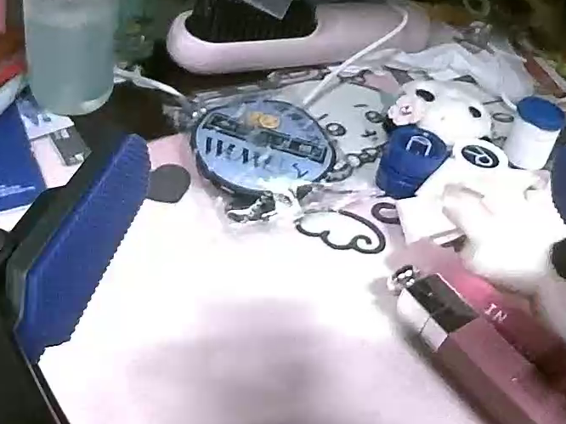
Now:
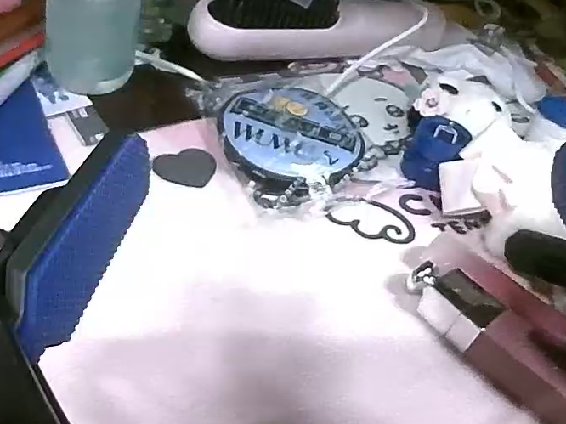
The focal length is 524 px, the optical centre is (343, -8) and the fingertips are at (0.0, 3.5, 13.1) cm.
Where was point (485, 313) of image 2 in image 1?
[455, 319]
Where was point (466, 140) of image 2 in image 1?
[439, 149]
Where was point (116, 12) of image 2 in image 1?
[89, 37]
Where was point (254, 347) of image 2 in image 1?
[238, 352]
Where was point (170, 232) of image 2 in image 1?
[146, 246]
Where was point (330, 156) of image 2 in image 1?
[299, 169]
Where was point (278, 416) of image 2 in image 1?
[268, 416]
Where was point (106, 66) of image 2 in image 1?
[85, 88]
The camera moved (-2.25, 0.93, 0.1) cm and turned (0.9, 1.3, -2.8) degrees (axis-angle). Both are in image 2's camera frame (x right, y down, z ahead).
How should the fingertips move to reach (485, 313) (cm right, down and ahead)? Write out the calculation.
Match in image 1: (455, 319)
Lens distortion: too large to triangulate
Estimated depth: about 15.4 cm
Right of the camera: about 5.0 cm
Down from the camera: about 11.3 cm
From the fingertips = (right, down, depth) - fingertips = (5.0, 11.3, 15.4) - (0.0, 3.5, 13.1) = (5.0, 7.8, 2.3) cm
Would the fingertips close on that exact spot? no
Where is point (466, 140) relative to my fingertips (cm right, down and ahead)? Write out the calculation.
Match in image 1: (439, 149)
Lens distortion: small
Corrected for the turn = (439, 149) rotated by (-0.9, -1.3, 2.8) degrees = (419, 162)
Shift in x = 419 - 466 = -47 px
Pixels from centre = 419 - 343 = 76 px
Depth = (focal length * move right - pixels from centre * move ahead) / shift = (524 * (-2.25) - 76 * 0.1) / (-47) = (-1179 - 7.6) / (-47) = -1186.6 / (-47) = 25.2 cm
Right of the camera: about 6.2 cm
Down from the camera: about 7.5 cm
From the fingertips = (right, down, depth) - fingertips = (6.2, 7.5, 25.2) - (0.0, 3.5, 13.1) = (6.2, 4.0, 12.1) cm
Would the fingertips close on that exact spot? no
